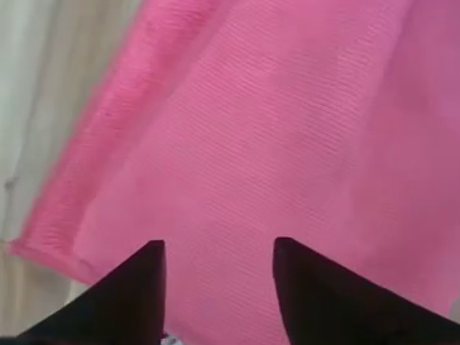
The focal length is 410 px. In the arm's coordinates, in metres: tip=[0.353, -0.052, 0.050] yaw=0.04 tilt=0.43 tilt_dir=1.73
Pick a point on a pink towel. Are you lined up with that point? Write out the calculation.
Pink towel: at (315, 110)
Spot straight below the gripper: (212, 244)
Offset right in the image ≈ 0.041 m
Offset up in the image ≈ 0.053 m
Image right, in the arm's axes = (cos(yaw), sin(yaw)) = (cos(0.04), sin(0.04)) = (0.999, 0.040)
Image up, in the arm's axes = (-sin(yaw), cos(yaw)) = (-0.040, 0.999)
Move = offset right * image right + offset up * image up = 0.041 * (0.999, 0.040) + 0.053 * (-0.040, 0.999) = (0.039, 0.055) m
Goal = tip + move = (0.353, -0.052) + (0.039, 0.055) = (0.392, 0.003) m
Distance to move = sqrt(0.039^2 + 0.055^2) = 0.067 m
Lined up (within 0.02 m)? 0.067 >= 0.02, so no
